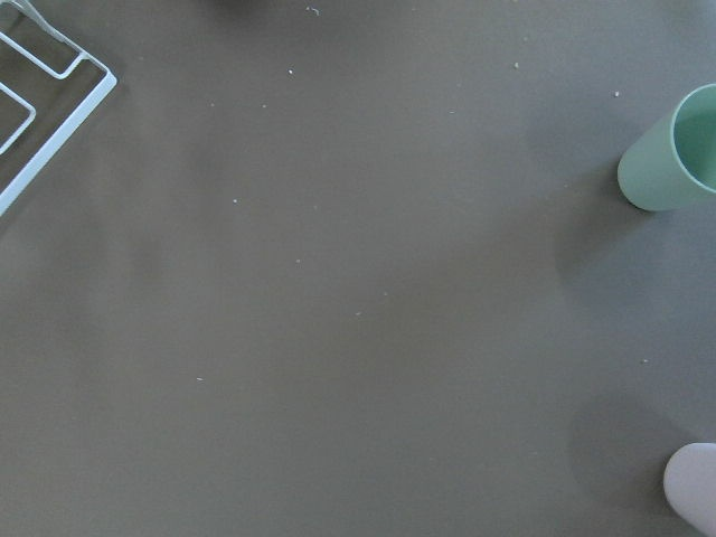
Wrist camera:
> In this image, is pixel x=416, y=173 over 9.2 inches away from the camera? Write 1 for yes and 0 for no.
1
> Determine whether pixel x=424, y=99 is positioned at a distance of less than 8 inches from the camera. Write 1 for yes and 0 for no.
0
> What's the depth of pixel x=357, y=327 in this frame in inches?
15.1 inches
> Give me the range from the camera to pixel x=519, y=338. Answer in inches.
15.4 inches
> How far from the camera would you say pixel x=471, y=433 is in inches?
15.0 inches
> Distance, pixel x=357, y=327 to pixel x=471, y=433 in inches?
4.5 inches
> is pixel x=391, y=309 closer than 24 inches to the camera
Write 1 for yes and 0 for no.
1
